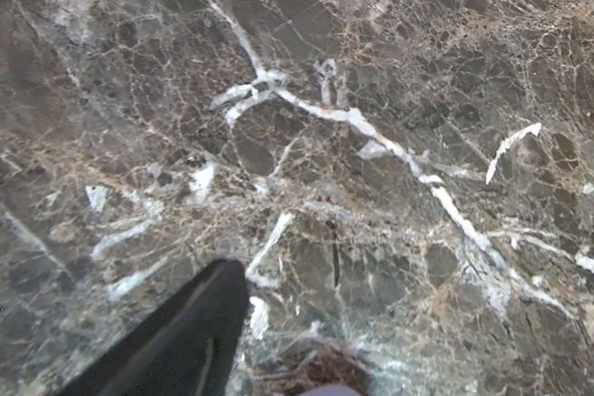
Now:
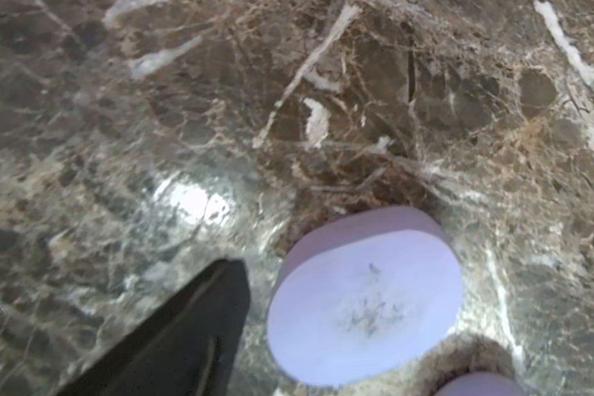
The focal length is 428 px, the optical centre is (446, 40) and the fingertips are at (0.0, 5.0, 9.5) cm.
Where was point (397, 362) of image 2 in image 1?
out of view
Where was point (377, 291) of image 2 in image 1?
out of view
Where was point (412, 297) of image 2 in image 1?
out of view
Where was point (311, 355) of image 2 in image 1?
out of view
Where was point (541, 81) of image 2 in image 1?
[443, 253]
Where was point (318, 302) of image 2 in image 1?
out of view
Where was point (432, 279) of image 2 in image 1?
out of view
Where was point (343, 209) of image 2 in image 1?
[281, 394]
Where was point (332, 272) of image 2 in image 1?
out of view
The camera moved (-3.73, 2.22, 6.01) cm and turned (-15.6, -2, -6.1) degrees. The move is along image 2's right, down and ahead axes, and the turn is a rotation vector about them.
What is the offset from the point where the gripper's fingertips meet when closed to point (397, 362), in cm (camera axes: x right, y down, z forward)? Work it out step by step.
Same point in image 1: out of view, so can't triangulate
Estimated depth ≈ 13.2 cm
Right of the camera ≈ -1.5 cm
Down from the camera ≈ 9.3 cm
From the fingertips = (right, down, depth) - fingertips = (-1.5, 9.3, 13.2) - (0.0, 5.0, 9.5) = (-1.5, 4.3, 3.7) cm
Would closing now pinch that exact spot? no
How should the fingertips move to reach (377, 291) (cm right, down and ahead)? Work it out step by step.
Same point in image 1: out of view, so can't triangulate
Estimated depth ≈ 12.7 cm
Right of the camera ≈ -2.0 cm
Down from the camera ≈ 7.0 cm
From the fingertips = (right, down, depth) - fingertips = (-2.0, 7.0, 12.7) - (0.0, 5.0, 9.5) = (-2.0, 2.0, 3.2) cm
Would closing now pinch that exact spot? no
